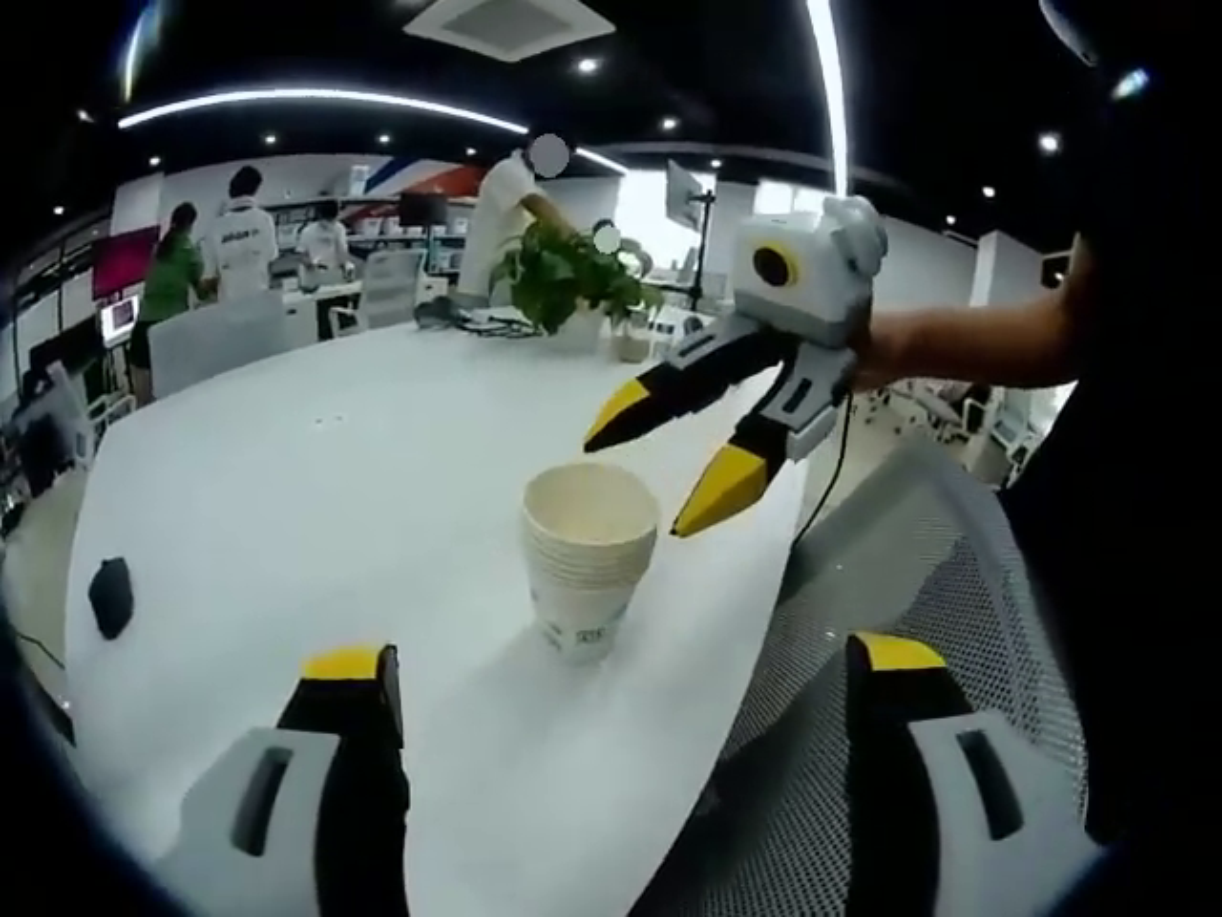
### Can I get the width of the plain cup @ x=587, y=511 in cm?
6.2 cm

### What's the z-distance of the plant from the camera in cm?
75.8 cm

